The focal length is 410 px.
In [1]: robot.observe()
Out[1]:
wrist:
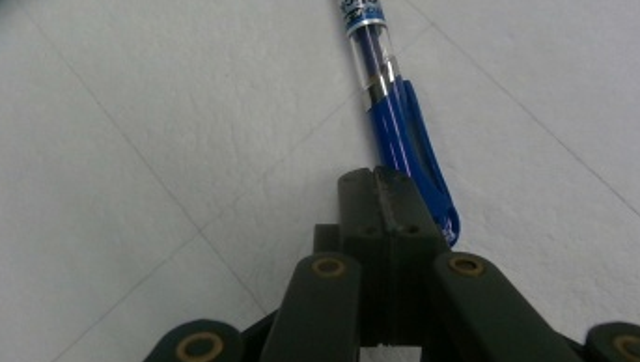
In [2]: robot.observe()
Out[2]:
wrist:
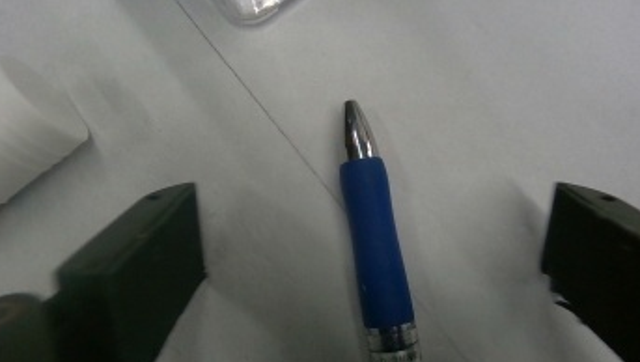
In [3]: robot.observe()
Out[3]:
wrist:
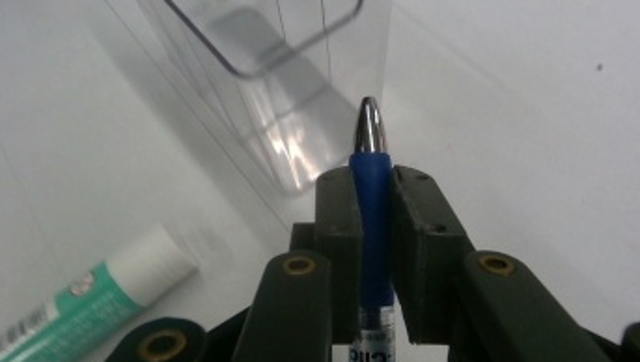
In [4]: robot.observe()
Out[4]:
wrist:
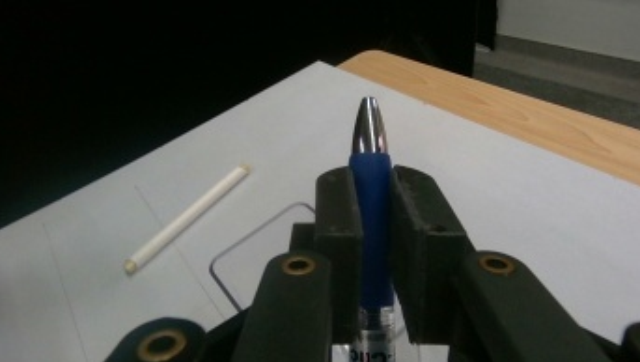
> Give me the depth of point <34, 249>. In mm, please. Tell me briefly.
403 mm from the camera.
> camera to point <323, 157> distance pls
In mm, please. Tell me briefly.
415 mm from the camera.
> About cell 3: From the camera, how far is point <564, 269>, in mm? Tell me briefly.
About 169 mm from the camera.
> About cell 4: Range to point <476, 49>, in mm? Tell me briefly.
The depth is 1830 mm.
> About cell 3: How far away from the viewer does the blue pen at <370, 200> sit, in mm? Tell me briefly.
Maybe 96 mm.
